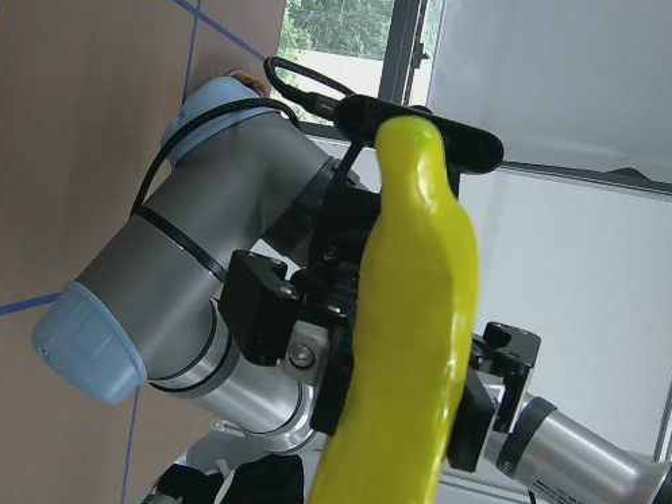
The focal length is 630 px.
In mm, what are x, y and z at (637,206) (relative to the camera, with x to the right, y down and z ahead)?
(1123, -169, 2322)

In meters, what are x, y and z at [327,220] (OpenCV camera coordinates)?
(-0.005, -0.017, 0.338)

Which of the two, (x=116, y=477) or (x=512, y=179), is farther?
(x=512, y=179)

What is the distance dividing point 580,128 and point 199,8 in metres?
1.957

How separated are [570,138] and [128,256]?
239.9cm

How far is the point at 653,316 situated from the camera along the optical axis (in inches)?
92.04

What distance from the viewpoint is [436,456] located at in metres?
0.177

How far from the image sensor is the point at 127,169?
2.752 ft

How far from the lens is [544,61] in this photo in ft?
8.158

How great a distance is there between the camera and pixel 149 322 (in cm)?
39.8

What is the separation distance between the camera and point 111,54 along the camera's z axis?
74.4 cm

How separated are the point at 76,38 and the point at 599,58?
89.85 inches

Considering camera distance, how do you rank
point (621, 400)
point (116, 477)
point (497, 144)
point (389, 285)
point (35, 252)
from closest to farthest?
point (389, 285)
point (497, 144)
point (35, 252)
point (116, 477)
point (621, 400)

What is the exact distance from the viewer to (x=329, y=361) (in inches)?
7.48

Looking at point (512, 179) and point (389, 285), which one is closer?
point (389, 285)

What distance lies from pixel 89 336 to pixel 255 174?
0.146 metres

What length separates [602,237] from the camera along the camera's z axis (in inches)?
92.50

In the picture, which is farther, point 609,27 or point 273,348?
point 609,27

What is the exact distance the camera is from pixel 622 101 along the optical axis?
96.60 inches

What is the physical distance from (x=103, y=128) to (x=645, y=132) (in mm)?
2286

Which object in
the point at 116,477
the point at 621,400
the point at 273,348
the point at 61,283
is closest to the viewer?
the point at 273,348

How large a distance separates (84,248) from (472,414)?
2.276 feet

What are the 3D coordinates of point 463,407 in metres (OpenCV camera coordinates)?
(0.037, 0.046, 0.186)
